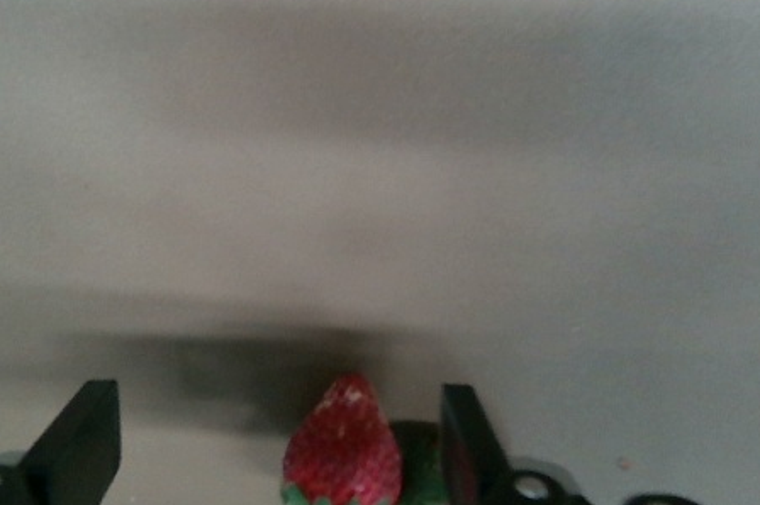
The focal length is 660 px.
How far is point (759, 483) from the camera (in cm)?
19.3
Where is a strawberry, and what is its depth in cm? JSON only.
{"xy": [341, 461], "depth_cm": 15.8}
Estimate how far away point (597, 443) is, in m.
0.187
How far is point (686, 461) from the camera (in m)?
0.190
